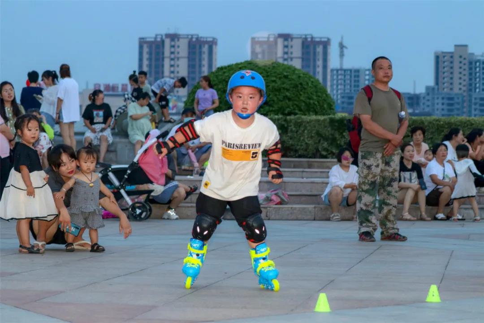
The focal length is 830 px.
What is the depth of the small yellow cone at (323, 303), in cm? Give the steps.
Endpoints: (322, 292), (322, 312)
Physical span ~ 12.7 cm
Apparent span = 312 - 292 = 20 px
Depth = focal length * physical span / apparent span = 830 * 12.7 / 20 = 527.0 cm
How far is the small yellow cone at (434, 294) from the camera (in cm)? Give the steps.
Endpoints: (433, 284), (433, 302)
Physical span ~ 12.6 cm
Apparent span = 302 - 284 = 18 px
Depth = focal length * physical span / apparent span = 830 * 12.6 / 18 = 581.0 cm
